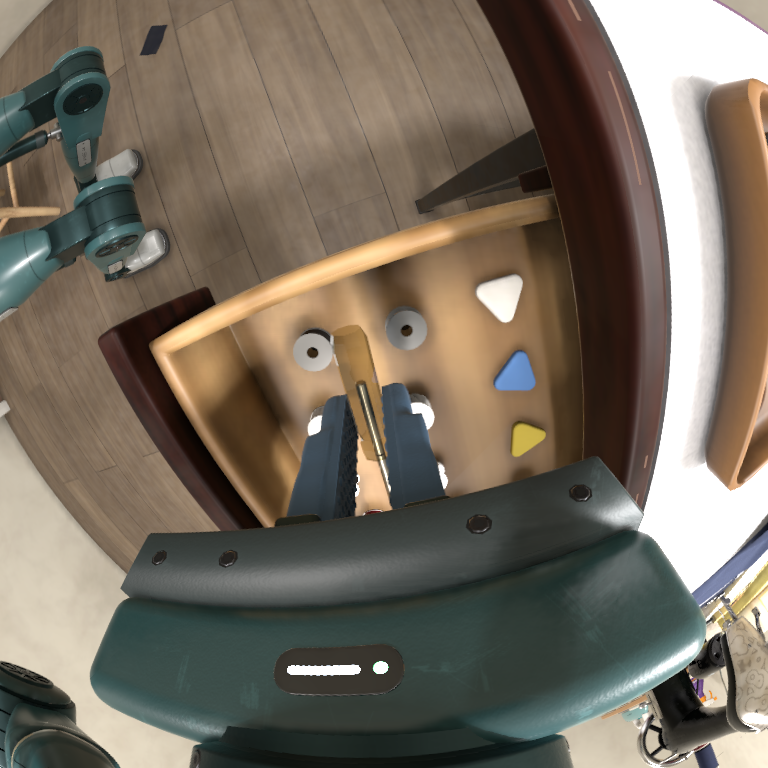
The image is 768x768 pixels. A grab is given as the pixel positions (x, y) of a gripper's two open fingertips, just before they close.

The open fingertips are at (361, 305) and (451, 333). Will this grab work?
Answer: No

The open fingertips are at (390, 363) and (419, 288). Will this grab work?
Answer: No

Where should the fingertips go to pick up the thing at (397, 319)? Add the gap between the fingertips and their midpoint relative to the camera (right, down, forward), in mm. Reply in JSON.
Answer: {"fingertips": [[366, 341], [443, 312]], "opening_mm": 43, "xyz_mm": [11, -30, 173]}

